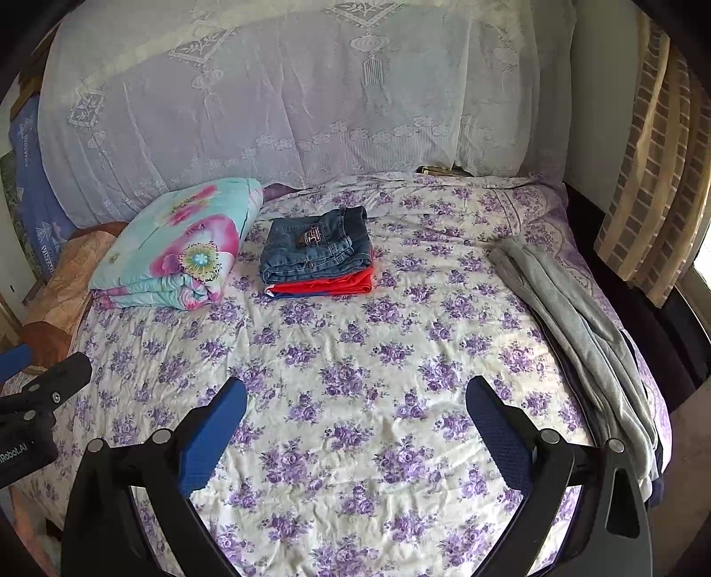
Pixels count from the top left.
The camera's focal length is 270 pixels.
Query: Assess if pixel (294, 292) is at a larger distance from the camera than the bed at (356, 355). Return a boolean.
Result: true
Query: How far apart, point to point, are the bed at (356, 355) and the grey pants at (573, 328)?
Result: 45.4 cm
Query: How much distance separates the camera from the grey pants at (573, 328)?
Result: 43.7 cm
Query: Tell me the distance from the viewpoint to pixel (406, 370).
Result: 43.2 cm
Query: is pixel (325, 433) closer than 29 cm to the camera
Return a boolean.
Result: false
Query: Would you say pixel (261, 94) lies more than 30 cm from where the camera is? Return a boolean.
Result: true
